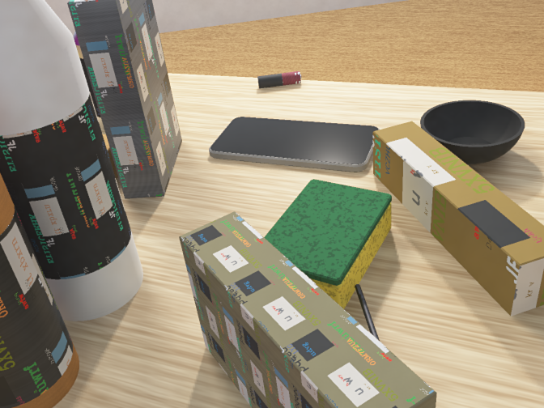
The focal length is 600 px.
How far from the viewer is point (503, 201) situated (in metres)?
0.41

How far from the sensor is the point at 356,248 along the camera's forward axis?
404 mm

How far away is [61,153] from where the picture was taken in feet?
1.15

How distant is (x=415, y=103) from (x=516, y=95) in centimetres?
10.1

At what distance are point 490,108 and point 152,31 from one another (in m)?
0.31

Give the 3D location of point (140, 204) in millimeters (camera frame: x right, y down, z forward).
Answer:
(-118, 0, 533)

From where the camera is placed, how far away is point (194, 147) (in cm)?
60.8

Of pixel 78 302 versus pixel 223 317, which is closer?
pixel 223 317

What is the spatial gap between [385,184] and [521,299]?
166 millimetres

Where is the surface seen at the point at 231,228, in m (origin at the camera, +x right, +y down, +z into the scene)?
(-0.023, 0.014, 0.336)

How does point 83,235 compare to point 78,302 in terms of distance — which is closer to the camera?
point 83,235

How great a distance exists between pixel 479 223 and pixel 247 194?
0.21 metres

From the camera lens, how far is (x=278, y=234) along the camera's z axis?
0.42m

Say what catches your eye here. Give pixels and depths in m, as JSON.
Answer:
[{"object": "bowl", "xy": [473, 129], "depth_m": 0.563}, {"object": "box", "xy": [472, 219], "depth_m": 0.399}, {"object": "sponge", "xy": [333, 234], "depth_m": 0.419}, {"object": "phone", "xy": [296, 143], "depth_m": 0.576}]

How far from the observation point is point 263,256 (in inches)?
12.35

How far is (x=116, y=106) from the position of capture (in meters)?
0.49

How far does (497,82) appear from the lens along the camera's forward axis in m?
2.56
